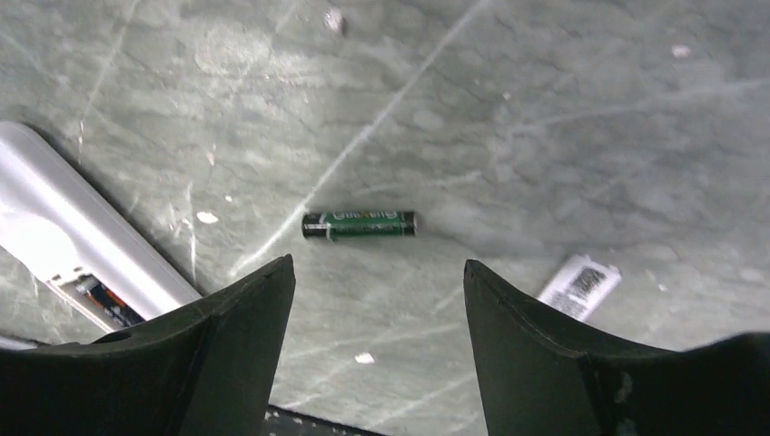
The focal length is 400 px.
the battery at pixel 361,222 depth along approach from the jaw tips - 1.2 centimetres
